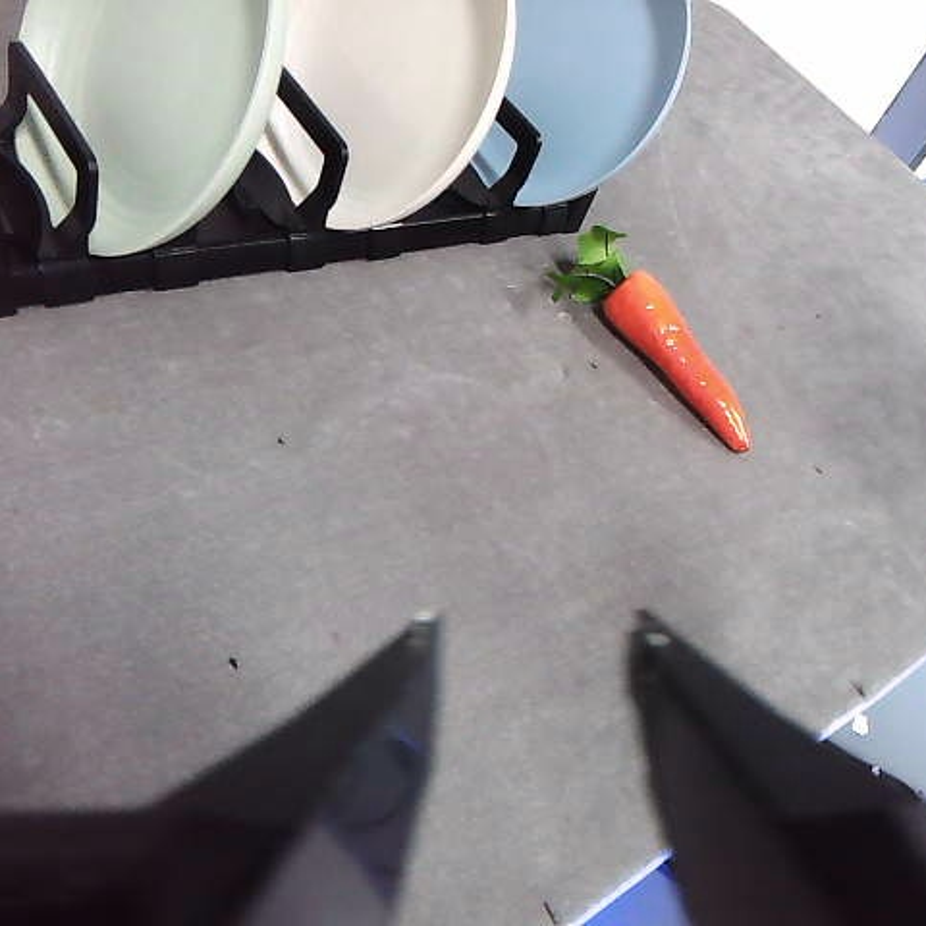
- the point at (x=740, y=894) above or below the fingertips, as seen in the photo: below
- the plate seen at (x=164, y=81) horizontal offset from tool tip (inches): left: 7
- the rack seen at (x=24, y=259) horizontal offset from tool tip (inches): left: 10
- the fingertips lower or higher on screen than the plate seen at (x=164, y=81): lower
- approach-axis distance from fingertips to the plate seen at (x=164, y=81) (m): 0.37
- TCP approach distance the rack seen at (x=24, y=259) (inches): 12
